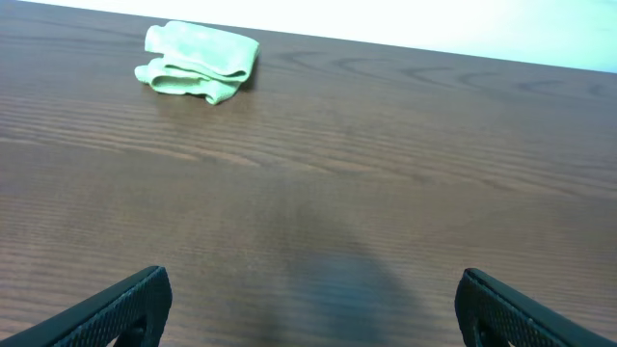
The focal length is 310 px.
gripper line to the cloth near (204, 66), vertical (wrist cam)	up: 24 mm
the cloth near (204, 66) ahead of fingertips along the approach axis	320 mm
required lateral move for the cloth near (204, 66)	left
